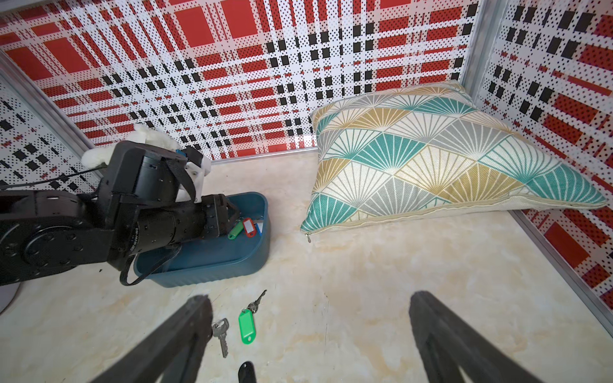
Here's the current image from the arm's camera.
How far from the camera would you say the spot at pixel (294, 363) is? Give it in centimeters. It's about 30.4 cm away.
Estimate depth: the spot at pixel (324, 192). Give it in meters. Around 0.366 m.
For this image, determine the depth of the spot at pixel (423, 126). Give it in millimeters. 369 mm from the camera.
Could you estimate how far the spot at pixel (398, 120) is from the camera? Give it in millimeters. About 389 mm from the camera.
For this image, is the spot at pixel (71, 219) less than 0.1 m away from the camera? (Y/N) N
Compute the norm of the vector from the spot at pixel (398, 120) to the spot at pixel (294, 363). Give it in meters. I get 0.400 m.
